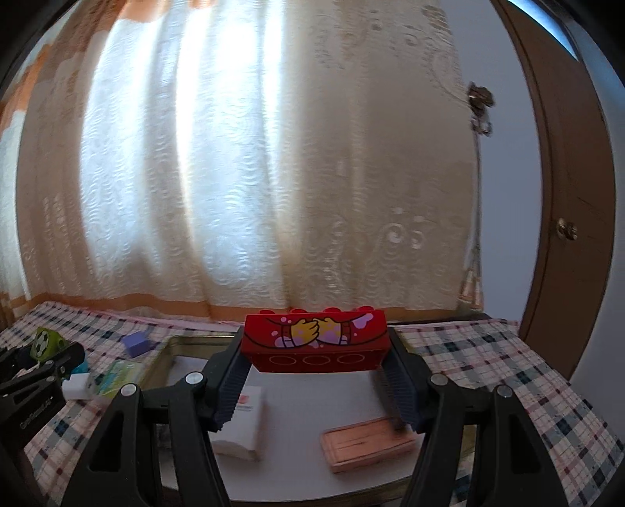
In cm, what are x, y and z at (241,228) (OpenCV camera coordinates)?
(-10.5, -5.8, 32.9)

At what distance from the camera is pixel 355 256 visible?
1.170 ft

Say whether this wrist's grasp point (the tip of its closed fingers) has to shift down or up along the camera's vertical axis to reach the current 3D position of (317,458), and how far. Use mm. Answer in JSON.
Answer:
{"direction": "down", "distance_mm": 123}

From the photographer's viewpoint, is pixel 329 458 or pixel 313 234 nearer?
pixel 329 458

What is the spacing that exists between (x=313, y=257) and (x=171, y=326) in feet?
0.899

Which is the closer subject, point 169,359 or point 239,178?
point 169,359

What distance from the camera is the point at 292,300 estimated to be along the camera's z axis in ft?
1.269

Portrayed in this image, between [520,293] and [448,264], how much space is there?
345 mm

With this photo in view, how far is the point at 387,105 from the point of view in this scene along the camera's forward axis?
273 millimetres

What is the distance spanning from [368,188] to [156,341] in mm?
404

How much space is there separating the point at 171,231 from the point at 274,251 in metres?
0.171

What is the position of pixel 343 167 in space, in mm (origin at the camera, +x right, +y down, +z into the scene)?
(39, -140, 310)

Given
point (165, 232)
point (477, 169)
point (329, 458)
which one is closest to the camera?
point (329, 458)

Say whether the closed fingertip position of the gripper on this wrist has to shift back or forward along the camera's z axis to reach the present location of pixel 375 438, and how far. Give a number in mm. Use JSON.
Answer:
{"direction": "forward", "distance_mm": 27}

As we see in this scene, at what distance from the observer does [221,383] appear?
71mm

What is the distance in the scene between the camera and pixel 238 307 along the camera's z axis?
15.12 inches

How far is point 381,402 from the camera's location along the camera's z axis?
0.217 metres

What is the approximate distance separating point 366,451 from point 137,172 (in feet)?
1.676

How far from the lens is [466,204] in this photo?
1.073 ft

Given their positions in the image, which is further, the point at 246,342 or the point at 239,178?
the point at 239,178

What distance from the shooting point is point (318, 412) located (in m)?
0.208

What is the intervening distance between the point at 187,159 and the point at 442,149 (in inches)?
15.36

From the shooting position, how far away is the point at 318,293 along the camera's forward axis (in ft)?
1.234

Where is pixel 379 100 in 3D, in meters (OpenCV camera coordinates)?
(0.091, -0.240, 0.271)

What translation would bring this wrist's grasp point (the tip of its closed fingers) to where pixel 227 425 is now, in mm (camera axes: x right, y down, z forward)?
(-75, 96, 32)

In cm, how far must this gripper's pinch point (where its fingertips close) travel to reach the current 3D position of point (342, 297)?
25.4

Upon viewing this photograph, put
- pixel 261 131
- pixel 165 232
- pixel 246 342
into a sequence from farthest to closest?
1. pixel 165 232
2. pixel 261 131
3. pixel 246 342
